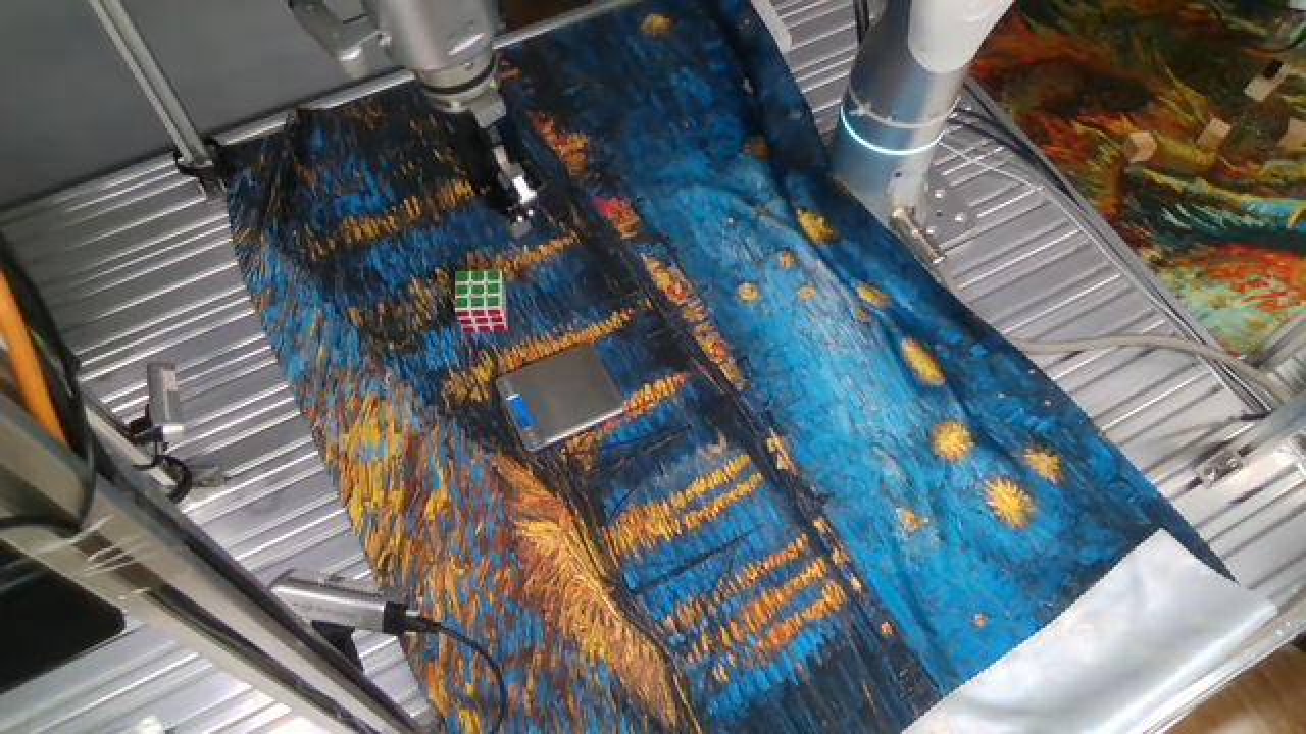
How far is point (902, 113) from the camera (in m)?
1.031
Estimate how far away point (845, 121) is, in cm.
110.3
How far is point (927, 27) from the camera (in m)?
0.913
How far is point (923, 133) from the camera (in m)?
1.061
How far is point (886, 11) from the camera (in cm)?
96.0
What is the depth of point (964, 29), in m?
0.926
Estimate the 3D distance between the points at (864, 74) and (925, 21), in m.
0.128
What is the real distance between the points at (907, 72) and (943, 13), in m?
0.093
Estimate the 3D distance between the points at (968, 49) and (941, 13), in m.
0.085
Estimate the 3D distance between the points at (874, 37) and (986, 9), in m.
0.123
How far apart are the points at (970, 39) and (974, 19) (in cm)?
3.1
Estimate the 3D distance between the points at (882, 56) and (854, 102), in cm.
8.4
